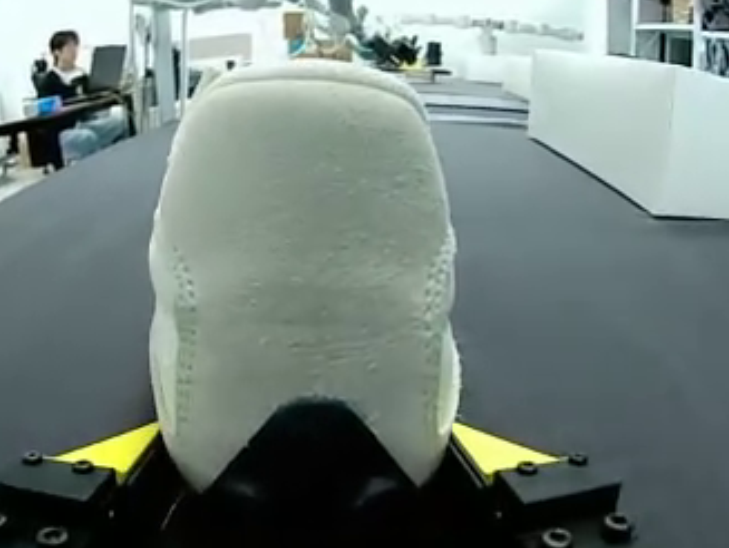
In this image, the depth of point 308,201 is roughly 7.3 centimeters.
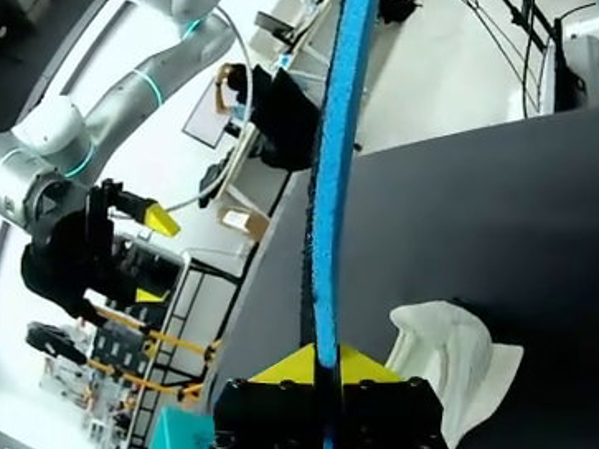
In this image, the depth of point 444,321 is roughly 24.4 centimeters.
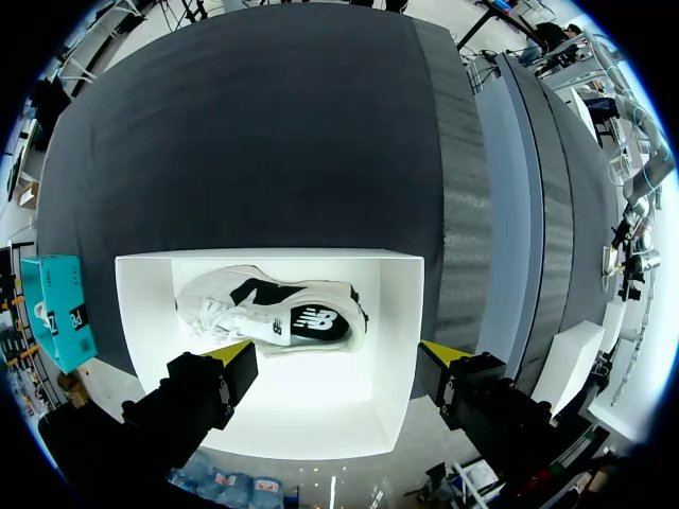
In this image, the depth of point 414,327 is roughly 23.1 centimeters.
